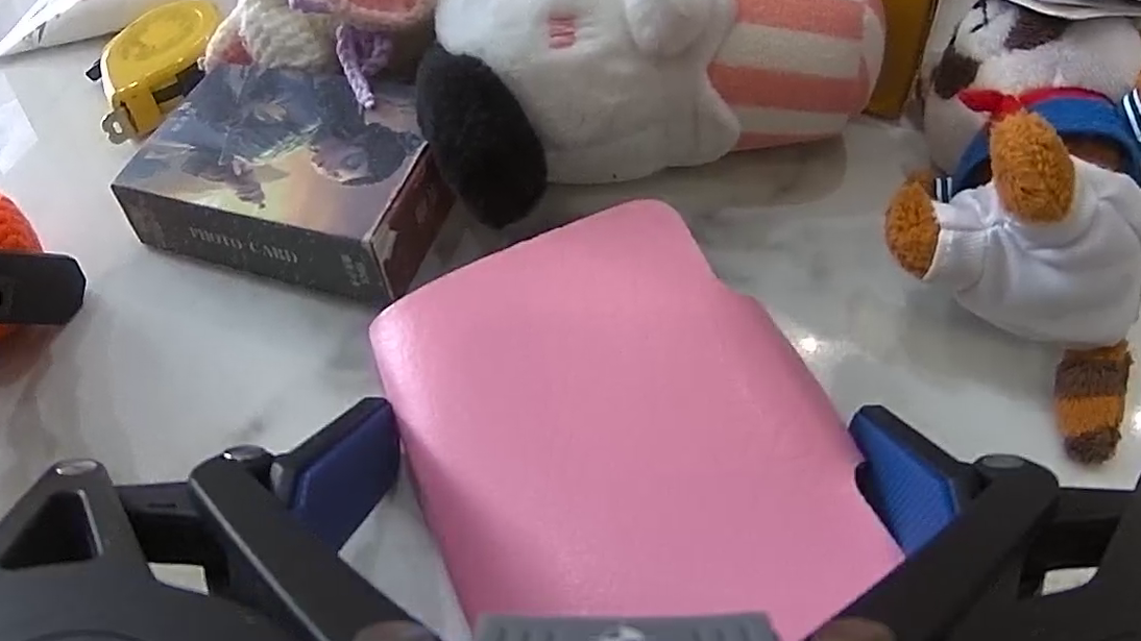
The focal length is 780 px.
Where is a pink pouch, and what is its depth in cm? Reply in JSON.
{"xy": [618, 442], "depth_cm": 11.5}
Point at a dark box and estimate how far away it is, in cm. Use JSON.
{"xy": [265, 174], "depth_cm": 17.1}
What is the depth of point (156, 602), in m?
0.055
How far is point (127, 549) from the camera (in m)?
0.066
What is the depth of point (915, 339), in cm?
16.8
